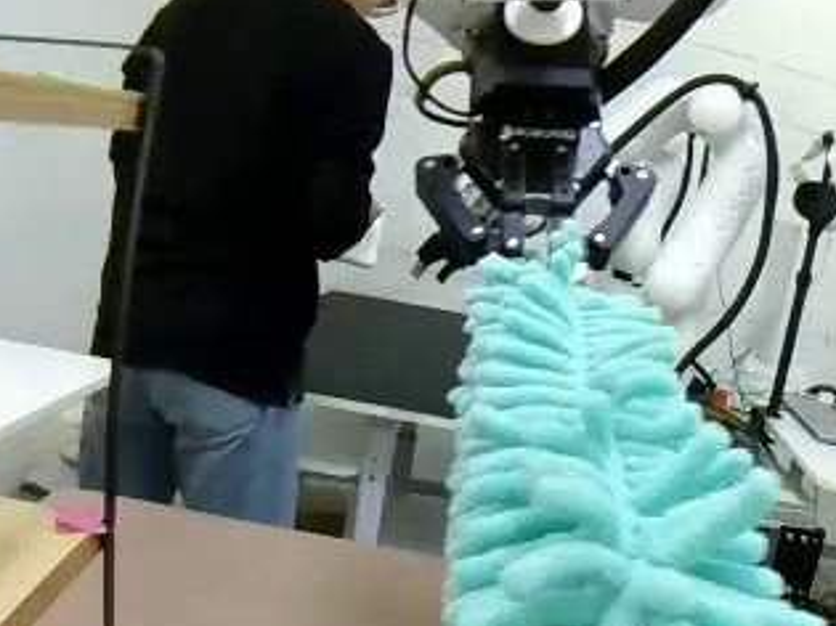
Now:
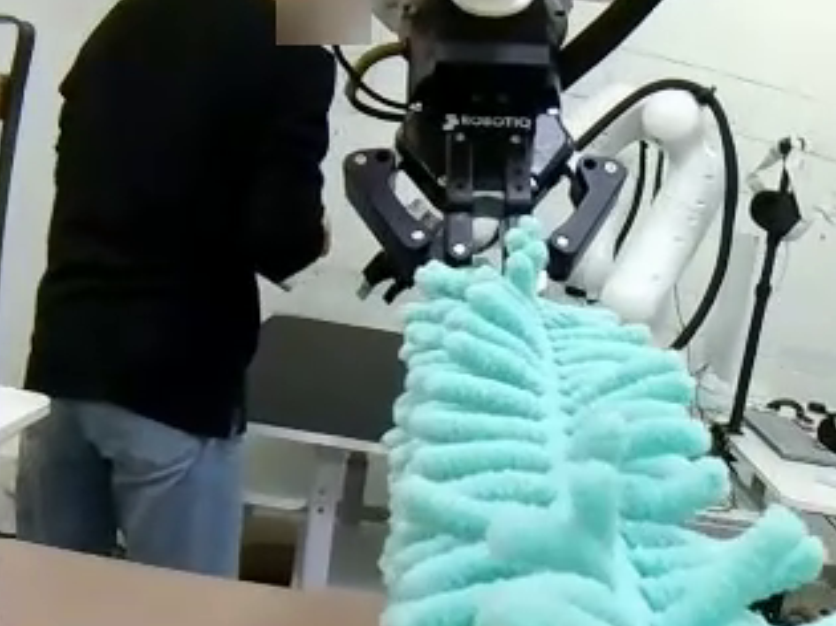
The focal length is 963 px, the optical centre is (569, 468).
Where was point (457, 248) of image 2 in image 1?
[511, 241]
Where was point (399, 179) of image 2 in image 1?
[462, 180]
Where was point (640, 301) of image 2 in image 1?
[683, 286]
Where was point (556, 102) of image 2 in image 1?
[596, 115]
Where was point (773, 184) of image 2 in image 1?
[816, 175]
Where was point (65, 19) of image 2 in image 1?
[126, 1]
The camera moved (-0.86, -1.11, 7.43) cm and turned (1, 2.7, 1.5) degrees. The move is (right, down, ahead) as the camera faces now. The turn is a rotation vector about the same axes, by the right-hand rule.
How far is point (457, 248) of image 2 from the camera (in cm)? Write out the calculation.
Same point in image 1: (511, 241)
Lens distortion: small
With the camera's turn undone = (511, 241) rotated by (-1, -2.7, -1.5) degrees = (460, 260)
Shift in y = 260 - 248 = 12 px
Pixels from centre = 260 - 468 = -208 px
Depth = (focal length · move down - pixels from centre · move ahead) / shift = (963 · (-1.11) - (-208) · 7.43) / 12 = (-1068.93 - (-1545.44)) / 12 = 476.51 / 12 = 39.7 cm
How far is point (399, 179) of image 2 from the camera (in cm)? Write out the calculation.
Same point in image 1: (462, 180)
Lens distortion: too large to triangulate
Depth ≈ 41.3 cm
